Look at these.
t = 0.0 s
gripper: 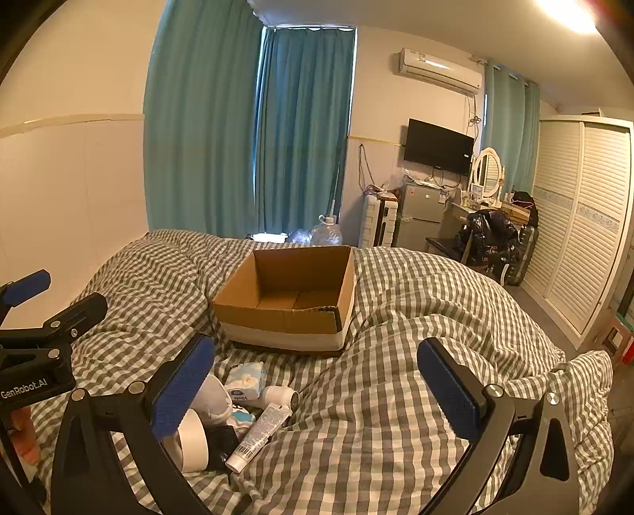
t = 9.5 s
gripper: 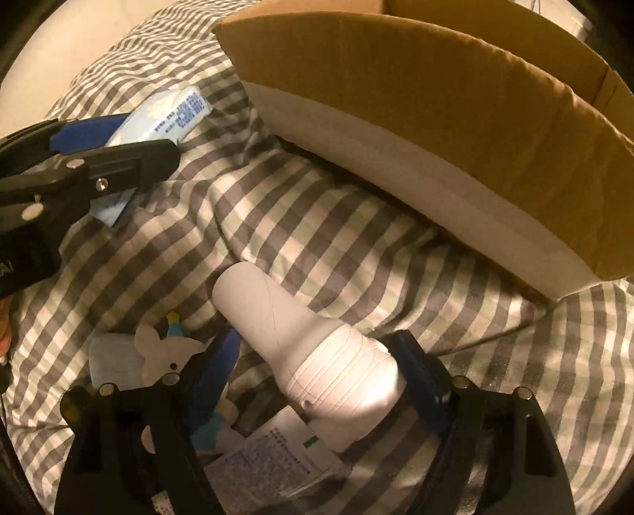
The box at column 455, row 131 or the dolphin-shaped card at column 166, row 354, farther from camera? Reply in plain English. The dolphin-shaped card, by depth.
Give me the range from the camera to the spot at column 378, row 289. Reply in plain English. About 0.12 meters.
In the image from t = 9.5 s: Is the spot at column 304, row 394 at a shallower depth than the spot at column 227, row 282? yep
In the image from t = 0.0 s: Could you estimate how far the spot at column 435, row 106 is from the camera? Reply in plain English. It's roughly 1.56 meters from the lens.
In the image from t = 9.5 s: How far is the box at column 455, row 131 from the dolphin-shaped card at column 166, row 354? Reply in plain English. About 0.15 meters.
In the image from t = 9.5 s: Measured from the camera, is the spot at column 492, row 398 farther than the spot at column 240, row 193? nope
